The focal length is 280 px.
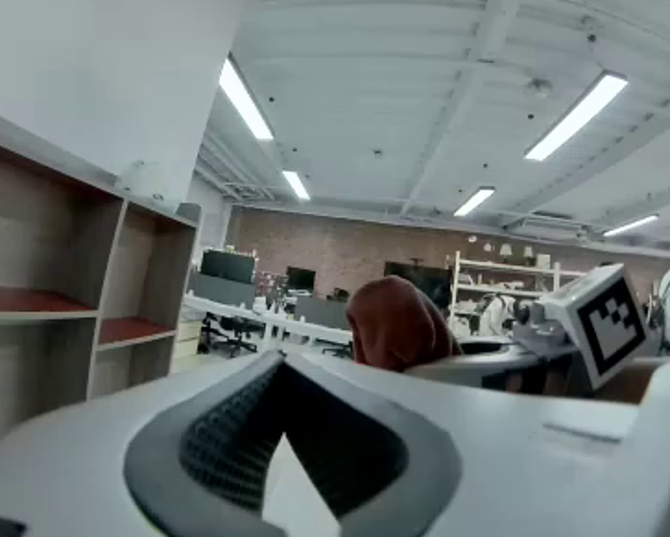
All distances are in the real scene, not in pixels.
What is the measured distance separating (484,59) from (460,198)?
2802 millimetres

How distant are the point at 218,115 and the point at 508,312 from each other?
16.971ft

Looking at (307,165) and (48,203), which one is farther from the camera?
(307,165)

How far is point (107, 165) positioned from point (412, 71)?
2289 millimetres

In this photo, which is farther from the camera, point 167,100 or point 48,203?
point 167,100

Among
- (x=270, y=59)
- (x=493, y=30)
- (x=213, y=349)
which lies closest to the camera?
(x=493, y=30)

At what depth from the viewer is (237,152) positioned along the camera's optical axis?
139.53 inches

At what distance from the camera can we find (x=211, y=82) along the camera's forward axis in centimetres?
73.5

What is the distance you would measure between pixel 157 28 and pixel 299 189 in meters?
4.11

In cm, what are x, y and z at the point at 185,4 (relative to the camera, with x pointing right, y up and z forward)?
(-39.2, 74.5, 49.4)

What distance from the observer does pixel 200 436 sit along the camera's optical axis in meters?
0.06

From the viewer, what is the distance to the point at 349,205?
200.00 inches

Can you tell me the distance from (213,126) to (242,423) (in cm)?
357.9

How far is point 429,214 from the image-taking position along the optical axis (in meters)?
5.01

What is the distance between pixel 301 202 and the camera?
5.15m

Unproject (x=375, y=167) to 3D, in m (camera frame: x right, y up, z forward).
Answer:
(0.586, 1.359, 3.670)

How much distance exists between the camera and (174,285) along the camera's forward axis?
0.64 metres

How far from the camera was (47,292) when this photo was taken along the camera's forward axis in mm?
339

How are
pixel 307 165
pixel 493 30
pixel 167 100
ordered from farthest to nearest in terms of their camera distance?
pixel 307 165
pixel 493 30
pixel 167 100

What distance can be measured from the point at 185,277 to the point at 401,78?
2287 millimetres

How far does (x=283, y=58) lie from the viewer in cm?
182.0

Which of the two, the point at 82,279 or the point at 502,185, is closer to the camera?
the point at 82,279

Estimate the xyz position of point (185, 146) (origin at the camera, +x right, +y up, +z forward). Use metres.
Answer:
(-0.436, 0.356, 0.689)
